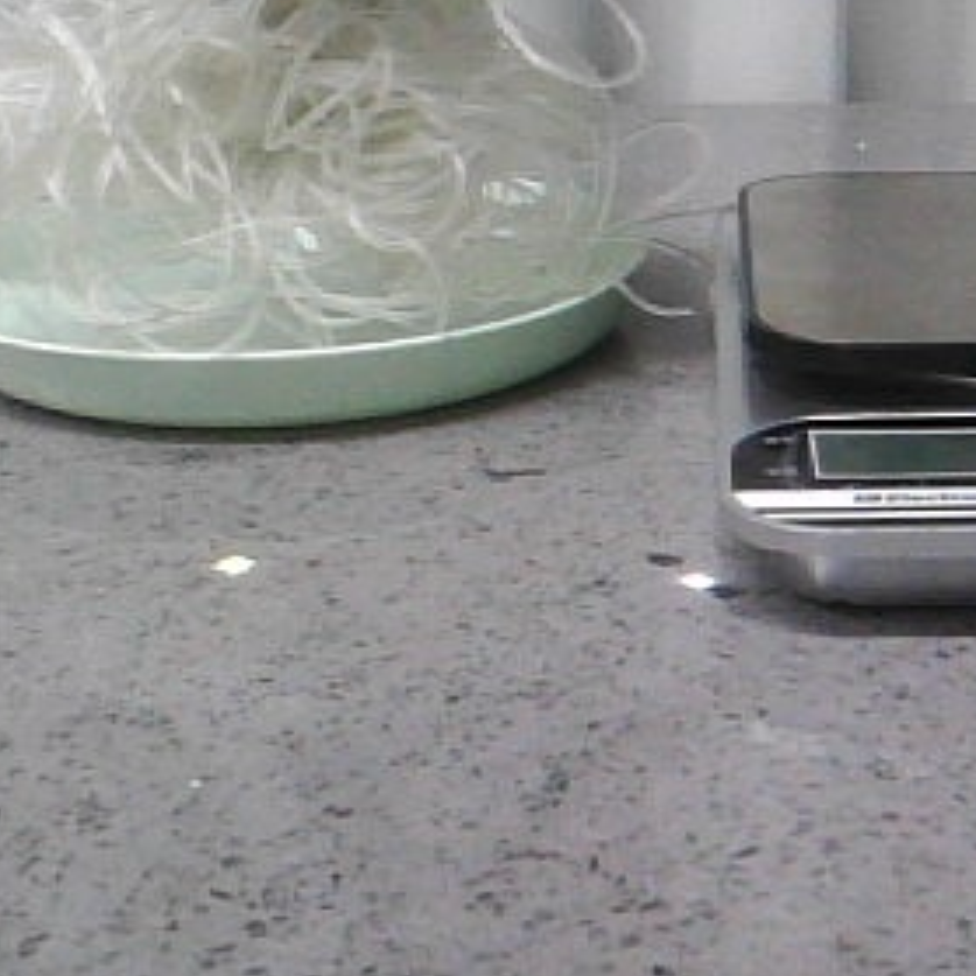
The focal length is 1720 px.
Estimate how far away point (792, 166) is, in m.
0.772
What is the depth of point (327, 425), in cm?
37.8
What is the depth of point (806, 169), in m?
0.771
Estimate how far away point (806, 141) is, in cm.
76.6
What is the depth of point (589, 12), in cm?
80.3
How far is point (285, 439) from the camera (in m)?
0.377
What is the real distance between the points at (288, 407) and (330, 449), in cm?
1.3
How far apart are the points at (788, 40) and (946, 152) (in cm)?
12.6
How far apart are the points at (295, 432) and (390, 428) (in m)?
0.021
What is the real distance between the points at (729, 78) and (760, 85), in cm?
1.6
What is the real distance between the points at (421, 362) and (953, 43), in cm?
52.0
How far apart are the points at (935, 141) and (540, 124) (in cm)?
48.8
